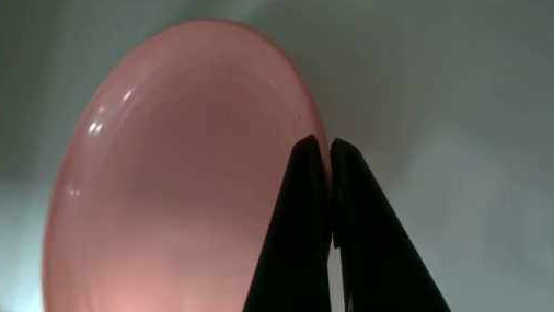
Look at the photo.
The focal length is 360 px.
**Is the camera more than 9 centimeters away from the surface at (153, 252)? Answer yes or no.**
Yes

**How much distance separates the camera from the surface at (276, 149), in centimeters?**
I'd estimate 15.9 centimeters.

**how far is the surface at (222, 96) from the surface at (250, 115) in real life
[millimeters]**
It comes to 18 millimeters.

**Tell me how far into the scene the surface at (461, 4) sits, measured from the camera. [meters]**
The camera is 0.174 meters from the surface at (461, 4).

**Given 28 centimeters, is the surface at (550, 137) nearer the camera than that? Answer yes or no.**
Yes

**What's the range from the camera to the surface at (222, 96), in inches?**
6.8 inches, roughly.

